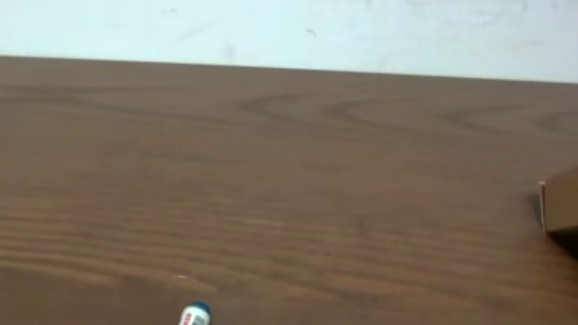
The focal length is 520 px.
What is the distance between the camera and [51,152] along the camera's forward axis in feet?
1.386

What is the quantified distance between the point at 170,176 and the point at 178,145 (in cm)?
4.9

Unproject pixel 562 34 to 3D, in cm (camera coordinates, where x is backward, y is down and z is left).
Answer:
(-57.6, -13.1, -28.1)

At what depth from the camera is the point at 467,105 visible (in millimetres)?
551

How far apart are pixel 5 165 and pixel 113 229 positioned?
0.429 ft

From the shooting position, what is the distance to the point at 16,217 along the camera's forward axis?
13.72 inches

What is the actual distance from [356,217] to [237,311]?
0.409 feet

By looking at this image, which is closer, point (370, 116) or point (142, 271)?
point (142, 271)

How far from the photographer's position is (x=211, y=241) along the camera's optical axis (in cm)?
34.5

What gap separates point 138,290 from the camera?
301mm

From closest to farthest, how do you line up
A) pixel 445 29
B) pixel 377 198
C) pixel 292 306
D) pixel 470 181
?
1. pixel 292 306
2. pixel 377 198
3. pixel 470 181
4. pixel 445 29

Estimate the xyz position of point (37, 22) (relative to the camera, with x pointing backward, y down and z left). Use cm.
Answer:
(-56.9, -15.9, 28.6)

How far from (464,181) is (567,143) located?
0.134 meters

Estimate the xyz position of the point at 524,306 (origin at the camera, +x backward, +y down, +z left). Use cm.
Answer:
(-31.9, 8.7, -14.0)

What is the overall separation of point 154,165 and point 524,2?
0.407m

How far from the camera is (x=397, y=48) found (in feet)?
1.917

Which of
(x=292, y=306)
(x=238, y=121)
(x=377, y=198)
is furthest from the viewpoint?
(x=238, y=121)

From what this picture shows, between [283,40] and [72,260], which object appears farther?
[283,40]

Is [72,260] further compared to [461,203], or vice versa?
[461,203]

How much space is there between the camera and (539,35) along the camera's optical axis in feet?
1.892

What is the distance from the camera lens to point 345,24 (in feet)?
1.869

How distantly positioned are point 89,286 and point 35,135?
8.12 inches

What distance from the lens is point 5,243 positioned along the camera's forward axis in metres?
0.325
